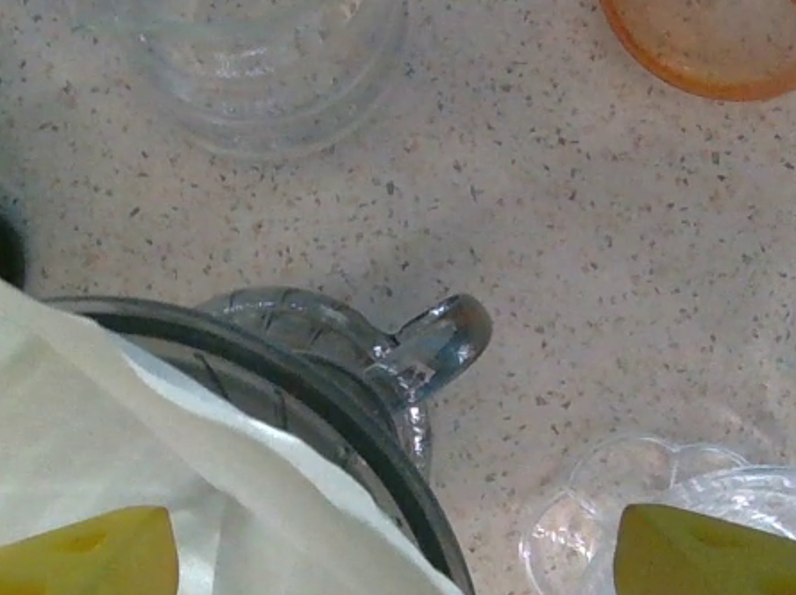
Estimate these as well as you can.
how far ahead of the gripper tips is the handle seen at x=446, y=336 along its axis
Report lengths in cm.
9.0 centimetres

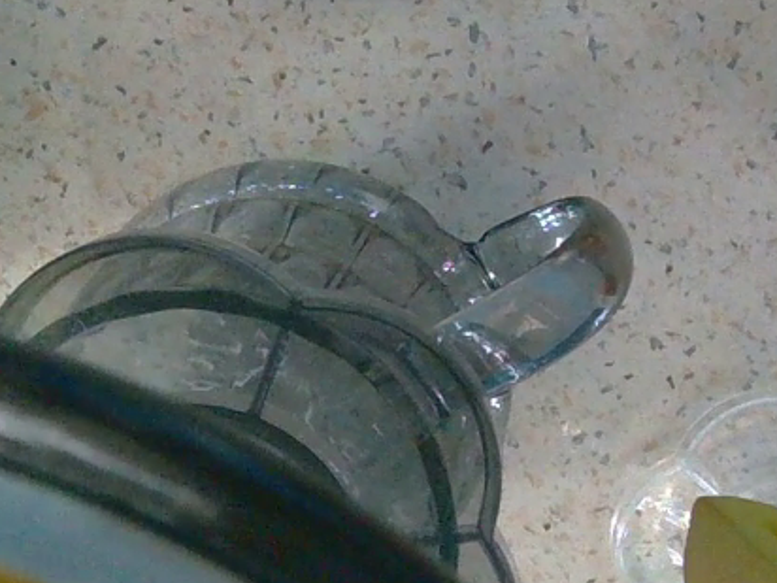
how far ahead of the gripper tips is the handle seen at x=559, y=261 along its axis
Report lengths in cm.
4.2 centimetres

